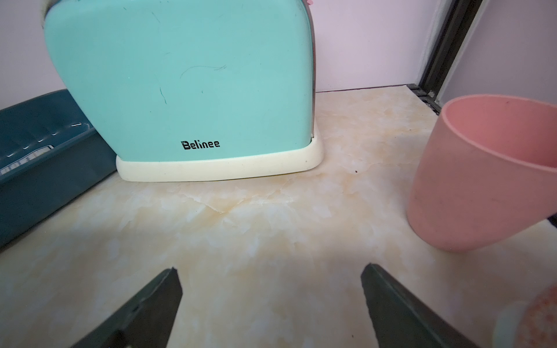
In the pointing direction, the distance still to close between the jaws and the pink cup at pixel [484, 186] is 4.3 cm.
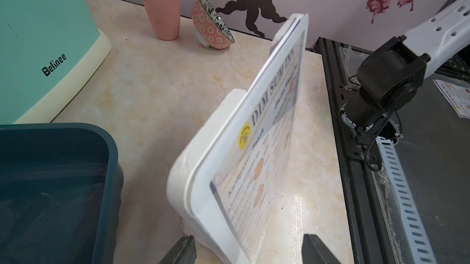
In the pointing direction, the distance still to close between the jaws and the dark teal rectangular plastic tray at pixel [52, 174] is 14.1 cm.
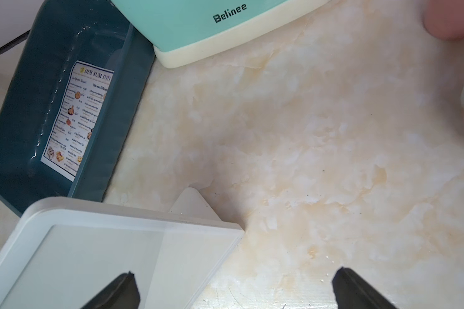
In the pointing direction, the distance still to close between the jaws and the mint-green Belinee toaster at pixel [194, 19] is 25.7 cm.
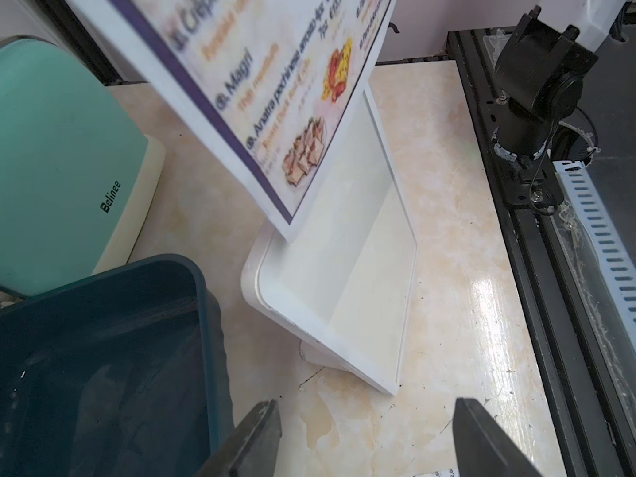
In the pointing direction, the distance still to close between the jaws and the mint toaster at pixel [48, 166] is 24.3 cm.
